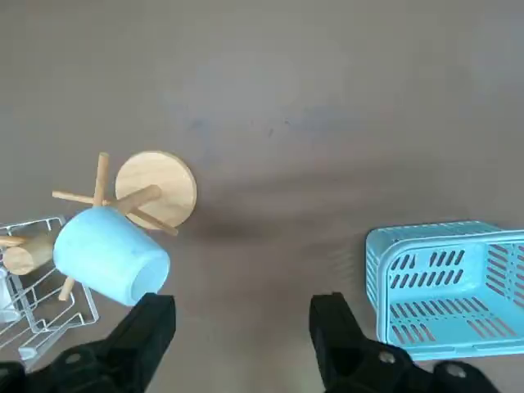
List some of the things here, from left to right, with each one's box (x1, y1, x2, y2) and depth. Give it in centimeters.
- white wire dish rack: [0, 217, 99, 370], 64.3 cm
- light blue cup: [53, 206, 170, 306], 27.8 cm
- light blue plastic basket: [366, 221, 524, 360], 64.1 cm

